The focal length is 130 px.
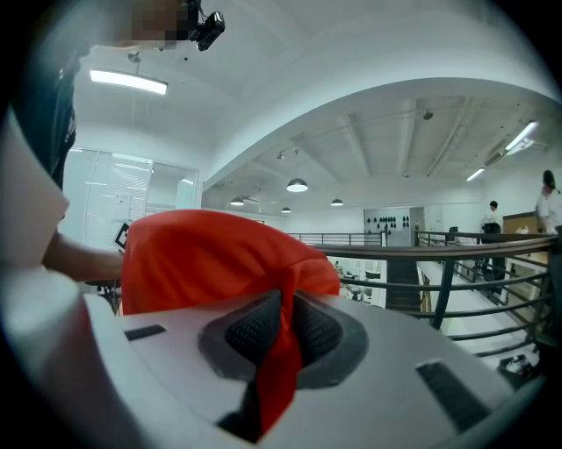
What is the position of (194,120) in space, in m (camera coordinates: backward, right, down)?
(-2.249, -2.113, -2.379)

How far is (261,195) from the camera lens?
20.610 ft

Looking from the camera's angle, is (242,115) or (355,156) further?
(355,156)

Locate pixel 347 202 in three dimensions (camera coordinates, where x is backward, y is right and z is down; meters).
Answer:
(-6.394, 3.157, -1.068)

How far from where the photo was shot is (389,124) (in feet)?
7.943

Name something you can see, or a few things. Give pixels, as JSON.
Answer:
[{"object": "cloth", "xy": [281, 359]}]

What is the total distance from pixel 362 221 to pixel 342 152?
12.200 feet

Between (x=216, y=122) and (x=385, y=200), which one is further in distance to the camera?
(x=385, y=200)

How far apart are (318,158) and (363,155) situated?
1.634 meters

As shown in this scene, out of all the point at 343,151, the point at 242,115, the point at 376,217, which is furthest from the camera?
the point at 376,217

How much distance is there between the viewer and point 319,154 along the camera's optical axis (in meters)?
4.208

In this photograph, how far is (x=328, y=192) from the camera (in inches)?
265.25

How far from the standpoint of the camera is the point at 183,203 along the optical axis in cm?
239.2

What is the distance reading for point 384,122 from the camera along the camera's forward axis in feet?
7.925

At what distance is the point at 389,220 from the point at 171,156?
8837mm

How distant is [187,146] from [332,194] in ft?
20.896

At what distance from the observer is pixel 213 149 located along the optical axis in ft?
8.602

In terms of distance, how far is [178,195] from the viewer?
232.5cm
